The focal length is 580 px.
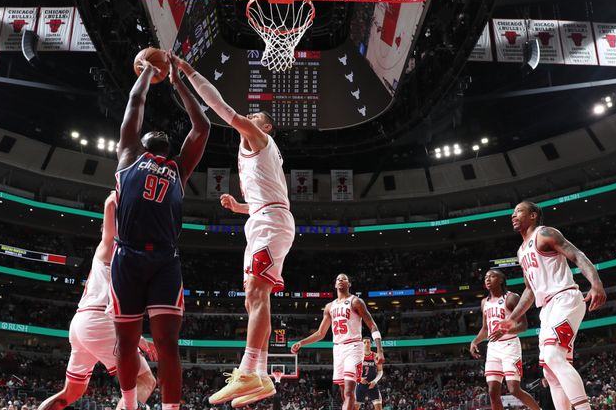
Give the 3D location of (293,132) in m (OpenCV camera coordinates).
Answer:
(-0.64, -3.16, 25.15)

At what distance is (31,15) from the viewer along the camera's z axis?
16032mm

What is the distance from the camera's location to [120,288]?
3.94 meters

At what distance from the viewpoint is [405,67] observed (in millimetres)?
16577

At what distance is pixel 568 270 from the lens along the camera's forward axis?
5.67 m

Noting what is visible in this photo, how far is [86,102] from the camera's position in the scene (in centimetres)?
2938

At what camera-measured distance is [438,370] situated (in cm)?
3743

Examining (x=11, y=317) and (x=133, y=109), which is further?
(x=11, y=317)

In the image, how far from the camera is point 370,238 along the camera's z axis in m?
39.7

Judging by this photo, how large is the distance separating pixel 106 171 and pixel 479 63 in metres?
22.2

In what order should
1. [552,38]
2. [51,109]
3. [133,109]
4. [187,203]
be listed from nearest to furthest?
[133,109], [552,38], [51,109], [187,203]

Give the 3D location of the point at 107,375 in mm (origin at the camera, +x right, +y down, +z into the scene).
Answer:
(-11515, 9795, 32429)

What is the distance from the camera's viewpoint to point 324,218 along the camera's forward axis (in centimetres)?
3974

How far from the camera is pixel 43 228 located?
3640 centimetres

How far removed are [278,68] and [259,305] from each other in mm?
13198

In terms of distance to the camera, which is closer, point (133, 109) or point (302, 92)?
point (133, 109)

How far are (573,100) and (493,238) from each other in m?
12.1

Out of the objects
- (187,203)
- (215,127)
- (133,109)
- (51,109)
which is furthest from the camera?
(187,203)

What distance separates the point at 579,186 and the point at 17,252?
33037mm

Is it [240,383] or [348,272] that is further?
[348,272]

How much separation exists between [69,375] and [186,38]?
12789mm

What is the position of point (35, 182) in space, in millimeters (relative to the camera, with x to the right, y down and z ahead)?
(-16582, -1371, 34307)

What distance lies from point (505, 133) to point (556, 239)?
97.8ft
